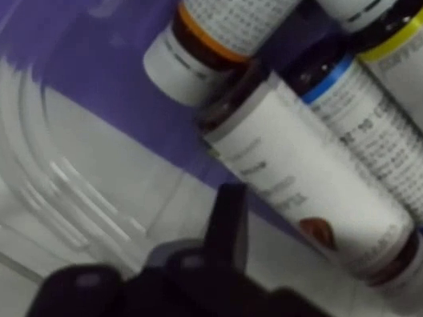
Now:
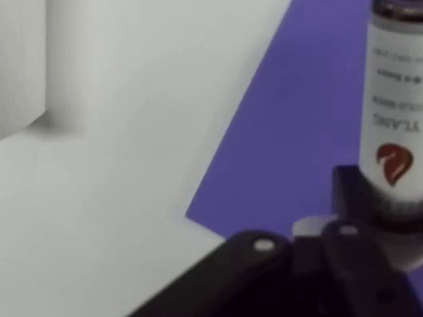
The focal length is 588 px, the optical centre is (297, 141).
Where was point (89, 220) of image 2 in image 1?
out of view
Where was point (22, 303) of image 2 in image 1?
out of view
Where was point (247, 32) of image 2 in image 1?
out of view
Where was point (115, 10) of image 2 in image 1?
out of view
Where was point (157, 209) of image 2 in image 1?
out of view
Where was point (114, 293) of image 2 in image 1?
out of view
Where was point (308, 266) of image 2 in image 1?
on the gripper
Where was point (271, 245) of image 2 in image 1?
on the gripper
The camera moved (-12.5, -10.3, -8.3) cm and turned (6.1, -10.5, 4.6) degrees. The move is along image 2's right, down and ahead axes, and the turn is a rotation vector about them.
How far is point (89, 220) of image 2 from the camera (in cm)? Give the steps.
Same point in image 1: out of view, so can't triangulate
Depth ≈ 28.7 cm
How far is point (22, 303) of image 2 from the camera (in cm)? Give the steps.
Same point in image 1: out of view, so can't triangulate
Depth ≈ 31.9 cm
